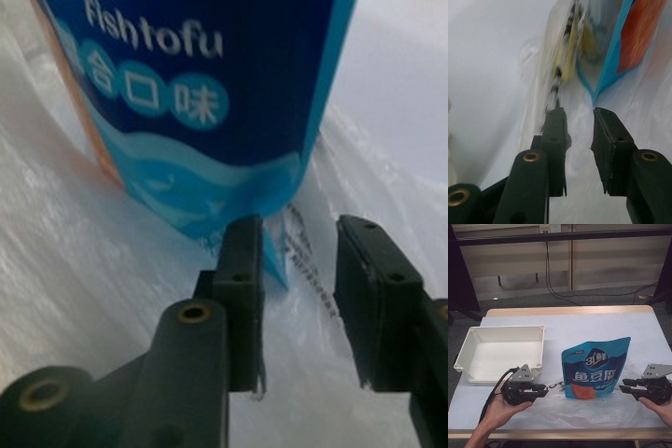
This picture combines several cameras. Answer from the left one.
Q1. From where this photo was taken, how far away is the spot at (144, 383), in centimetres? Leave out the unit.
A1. 5.6

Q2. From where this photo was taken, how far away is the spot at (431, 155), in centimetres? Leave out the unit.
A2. 21.0

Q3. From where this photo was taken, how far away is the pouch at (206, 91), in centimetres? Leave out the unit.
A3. 9.7

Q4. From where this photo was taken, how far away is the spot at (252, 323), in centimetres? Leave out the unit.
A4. 7.5

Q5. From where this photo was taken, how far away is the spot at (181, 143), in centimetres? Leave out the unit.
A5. 11.3

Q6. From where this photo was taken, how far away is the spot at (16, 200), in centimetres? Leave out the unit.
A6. 20.7

